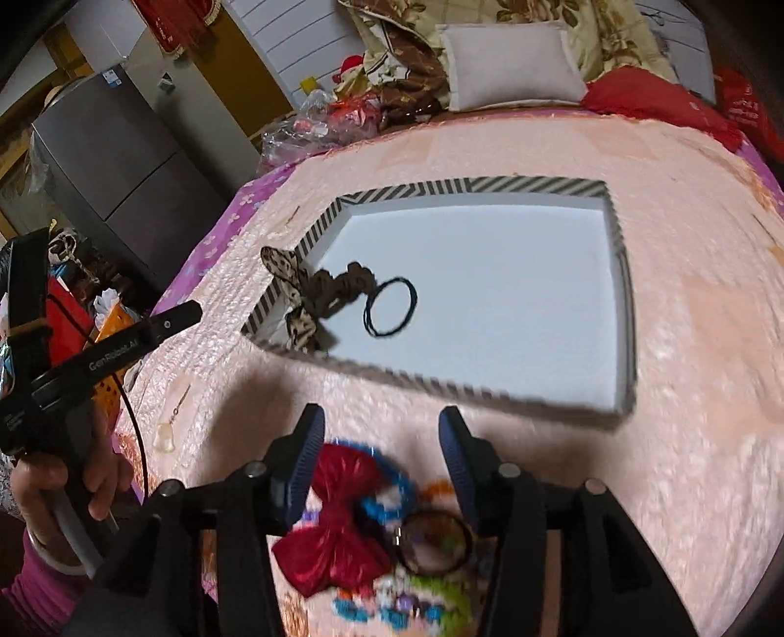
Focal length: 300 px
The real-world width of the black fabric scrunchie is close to 52 millimetres.
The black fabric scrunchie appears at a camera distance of 281 millimetres.
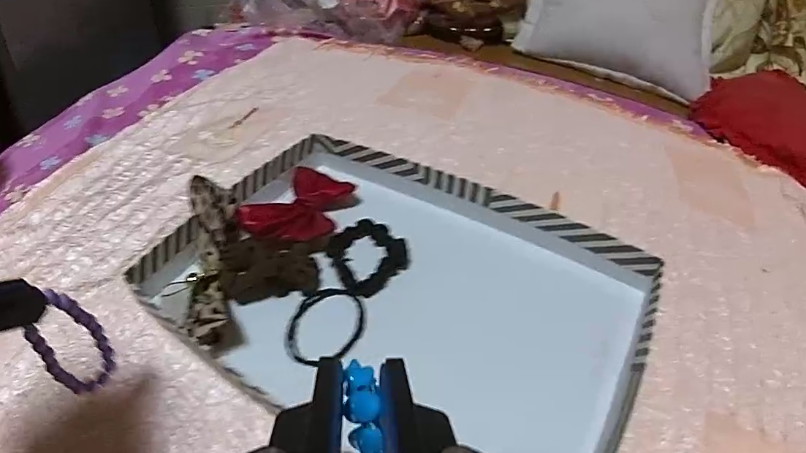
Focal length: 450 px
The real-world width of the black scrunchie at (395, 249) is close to 55 millimetres.
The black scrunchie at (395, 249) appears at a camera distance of 326 millimetres.
